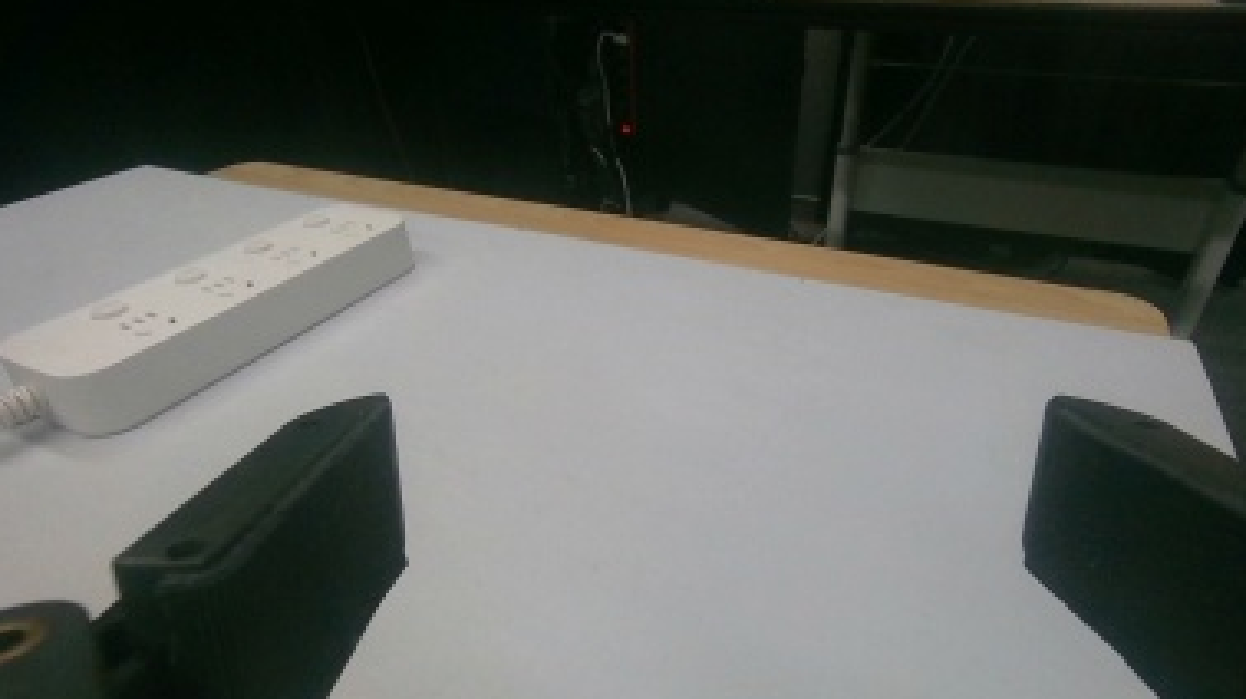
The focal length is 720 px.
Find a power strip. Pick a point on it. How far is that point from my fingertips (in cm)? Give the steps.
Where the fingertips would meet: at (688, 420), depth ≈ 11.2 cm
Power strip: at (206, 318), depth ≈ 33.2 cm
Ahead = object depth - fingertip depth = 33.2 - 11.2 = 22.0 cm
Right of the fingertips ≈ -20.7 cm
Down from the fingertips ≈ -3.5 cm
Straight-line distance = sqrt(ahead^2 + right^2 + down^2) = sqrt(22.0^2 + (-20.7)^2 + (-3.5)^2) = 30.4 cm
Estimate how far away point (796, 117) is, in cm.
183.5
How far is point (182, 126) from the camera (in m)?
1.151
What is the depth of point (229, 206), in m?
0.559
